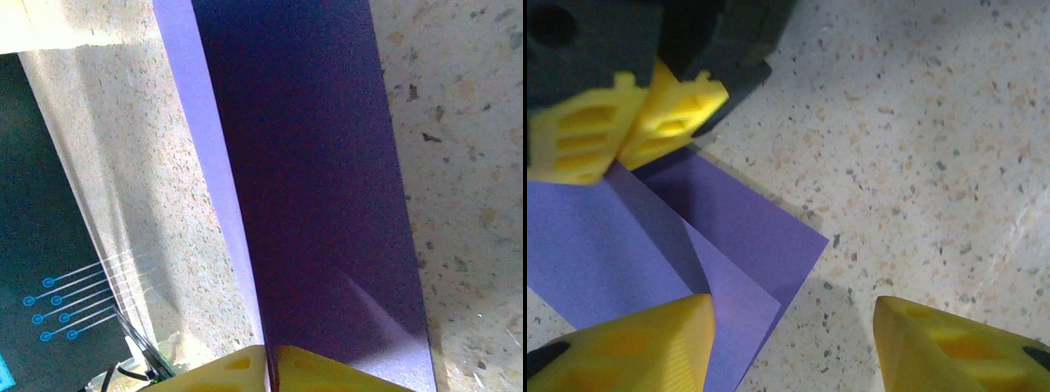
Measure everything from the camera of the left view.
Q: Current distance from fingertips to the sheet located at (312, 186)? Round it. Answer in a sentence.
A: The gap from the gripper tips to the sheet located at (312, 186) is around 0.05 metres.
